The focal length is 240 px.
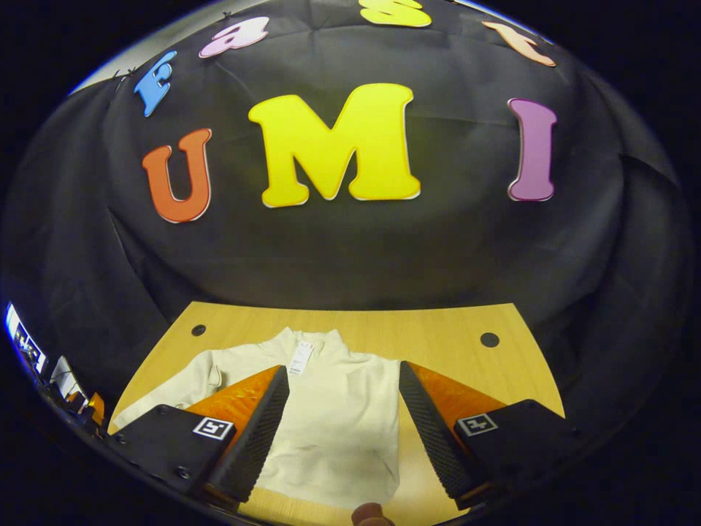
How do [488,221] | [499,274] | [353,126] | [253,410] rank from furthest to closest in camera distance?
[499,274] → [488,221] → [353,126] → [253,410]

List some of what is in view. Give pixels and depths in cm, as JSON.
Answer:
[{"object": "paper tag", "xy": [299, 359], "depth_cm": 50.3}, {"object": "cream sweater", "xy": [335, 420], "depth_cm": 35.4}]

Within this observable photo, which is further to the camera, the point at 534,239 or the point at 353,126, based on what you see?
the point at 534,239

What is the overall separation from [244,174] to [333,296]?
17.95 inches

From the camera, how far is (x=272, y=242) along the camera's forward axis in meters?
0.595

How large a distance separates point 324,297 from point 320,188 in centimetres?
35.7

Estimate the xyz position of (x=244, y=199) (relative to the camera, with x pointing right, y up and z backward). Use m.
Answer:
(-0.271, 0.189, -0.537)

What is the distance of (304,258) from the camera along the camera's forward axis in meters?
0.613

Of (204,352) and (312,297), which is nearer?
(204,352)

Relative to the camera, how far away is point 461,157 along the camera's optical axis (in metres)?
0.430

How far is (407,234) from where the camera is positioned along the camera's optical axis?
1.808ft

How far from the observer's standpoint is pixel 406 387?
0.130 meters

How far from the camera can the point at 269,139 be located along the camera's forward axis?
456 mm

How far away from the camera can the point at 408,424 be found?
1.132 ft

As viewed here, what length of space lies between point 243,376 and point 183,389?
0.180m

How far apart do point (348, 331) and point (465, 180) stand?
524 mm

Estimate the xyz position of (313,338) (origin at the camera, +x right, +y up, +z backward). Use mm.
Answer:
(-94, -219, -564)

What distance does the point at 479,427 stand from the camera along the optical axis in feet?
0.194
